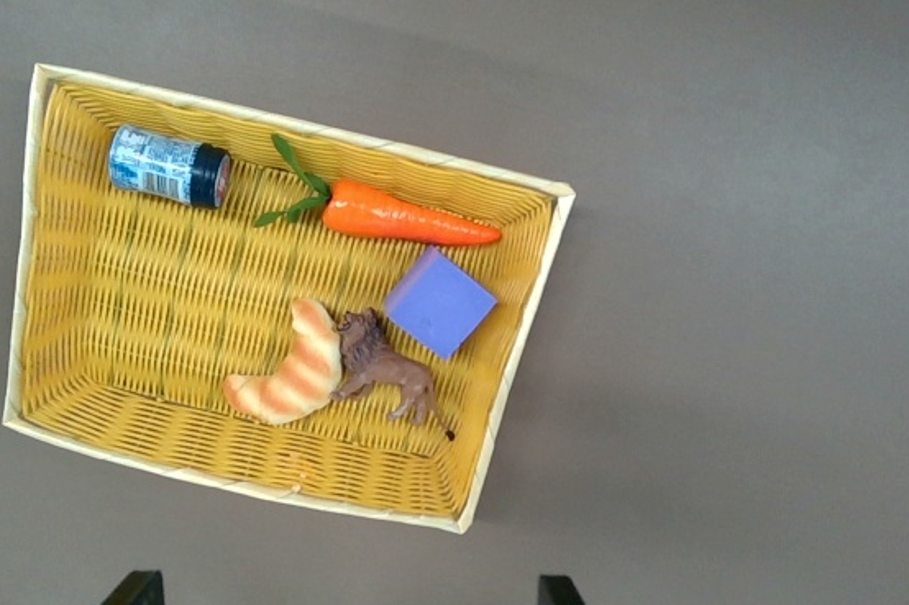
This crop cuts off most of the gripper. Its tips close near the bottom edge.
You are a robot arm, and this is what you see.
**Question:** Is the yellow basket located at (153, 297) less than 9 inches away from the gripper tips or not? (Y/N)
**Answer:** N

